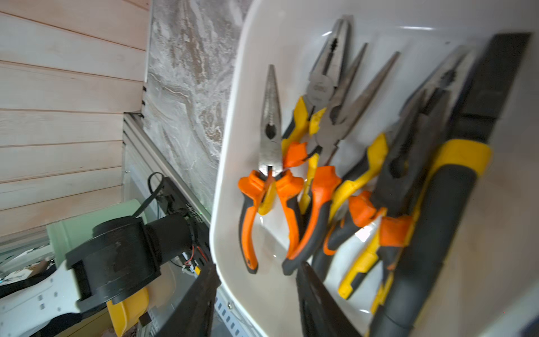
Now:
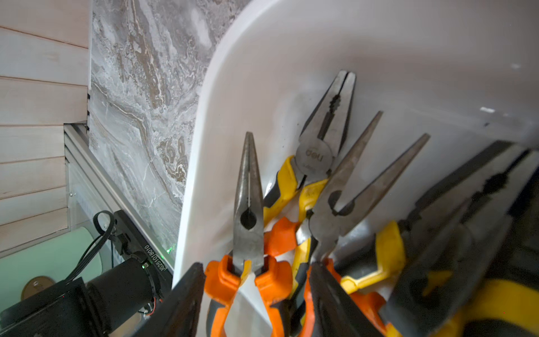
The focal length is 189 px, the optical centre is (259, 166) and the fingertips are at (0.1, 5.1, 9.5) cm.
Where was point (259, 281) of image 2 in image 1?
[278, 184]
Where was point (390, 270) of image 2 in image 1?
[378, 166]
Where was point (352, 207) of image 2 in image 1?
[346, 116]
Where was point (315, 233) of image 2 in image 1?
[320, 141]
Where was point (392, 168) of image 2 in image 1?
[374, 80]
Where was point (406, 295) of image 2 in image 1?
[386, 174]
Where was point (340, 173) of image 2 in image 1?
[338, 92]
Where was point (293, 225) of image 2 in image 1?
[304, 142]
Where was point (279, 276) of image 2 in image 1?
[293, 181]
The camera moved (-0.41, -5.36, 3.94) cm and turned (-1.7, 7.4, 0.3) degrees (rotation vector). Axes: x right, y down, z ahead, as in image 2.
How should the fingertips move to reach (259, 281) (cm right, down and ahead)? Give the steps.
Same point in image 1: (278, 184)
Lens distortion: small
Without the rotation = (278, 184) rotated by (1.7, -7.4, -0.3) degrees = (254, 178)
Disparity in y = 178 - 281 = -103 px
Pixels from centre = 178 - 166 = 12 px
Depth = (focal length * move down - pixels from centre * move ahead) / disparity = (189 * (-5.36) - 12 * 3.94) / (-103) = (-1013.04 - 47.28) / (-103) = -1060.32 / (-103) = 10.3 cm
Right of the camera ≈ 0.0 cm
Down from the camera ≈ 5.9 cm
From the fingertips = (right, down, depth) - fingertips = (0.0, 5.9, 10.3) - (0.1, 5.1, 9.5) = (-0.1, 0.8, 0.8) cm
If I closed now, would that point be between the fingertips? maybe
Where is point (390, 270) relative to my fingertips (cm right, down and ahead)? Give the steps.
Same point in image 1: (378, 166)
Lens distortion: small
Without the rotation = (378, 166) rotated by (1.7, -7.4, -0.3) degrees = (346, 160)
Disparity in y = 160 - 270 = -110 px
Pixels from centre = 160 - 166 = -6 px
Depth = (focal length * move down - pixels from centre * move ahead) / disparity = (189 * (-5.36) - (-6) * 3.94) / (-110) = (-1013.04 - (-23.64)) / (-110) = -989.4 / (-110) = 9.0 cm
Right of the camera ≈ 6.3 cm
Down from the camera ≈ 4.6 cm
From the fingertips = (right, down, depth) - fingertips = (6.3, 4.6, 9.0) - (0.1, 5.1, 9.5) = (6.2, -0.5, -0.5) cm
If I closed now, would that point be between the fingertips? no
